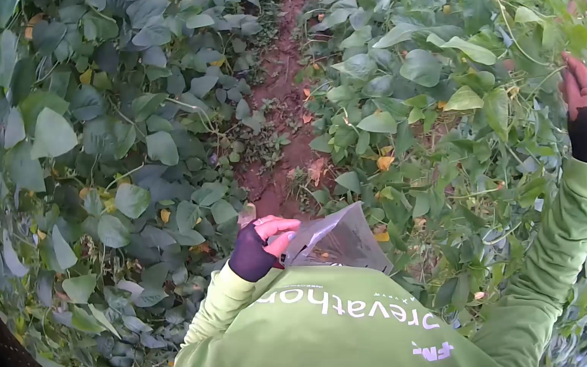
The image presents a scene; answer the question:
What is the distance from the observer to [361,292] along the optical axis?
0.323 metres

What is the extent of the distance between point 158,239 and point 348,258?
664 mm

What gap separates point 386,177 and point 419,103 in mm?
349

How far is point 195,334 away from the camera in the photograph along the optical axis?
0.321 meters

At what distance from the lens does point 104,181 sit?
1.998ft

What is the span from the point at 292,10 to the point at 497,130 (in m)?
2.174

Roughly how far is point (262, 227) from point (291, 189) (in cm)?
104.3

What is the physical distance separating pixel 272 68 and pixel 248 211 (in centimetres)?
106.7

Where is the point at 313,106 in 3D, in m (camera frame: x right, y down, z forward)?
(0.098, -0.392, 1.136)

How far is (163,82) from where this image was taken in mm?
745

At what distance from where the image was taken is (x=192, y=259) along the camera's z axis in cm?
98.0

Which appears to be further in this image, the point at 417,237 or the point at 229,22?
the point at 229,22

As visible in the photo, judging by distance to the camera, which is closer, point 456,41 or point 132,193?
point 456,41

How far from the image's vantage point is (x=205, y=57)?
919mm

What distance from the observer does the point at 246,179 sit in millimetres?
1414

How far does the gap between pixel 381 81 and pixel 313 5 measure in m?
1.181

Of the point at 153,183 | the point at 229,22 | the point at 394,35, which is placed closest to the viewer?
the point at 394,35

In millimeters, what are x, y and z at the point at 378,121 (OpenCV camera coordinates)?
(205, -148, 521)

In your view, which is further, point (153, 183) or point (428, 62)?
point (153, 183)

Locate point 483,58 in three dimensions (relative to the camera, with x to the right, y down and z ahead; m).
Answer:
(0.264, -0.171, 0.207)

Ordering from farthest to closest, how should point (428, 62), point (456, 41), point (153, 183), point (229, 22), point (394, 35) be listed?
point (229, 22) → point (153, 183) → point (394, 35) → point (428, 62) → point (456, 41)

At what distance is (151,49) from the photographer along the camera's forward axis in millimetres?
529

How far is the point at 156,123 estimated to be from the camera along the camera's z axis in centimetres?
65.5
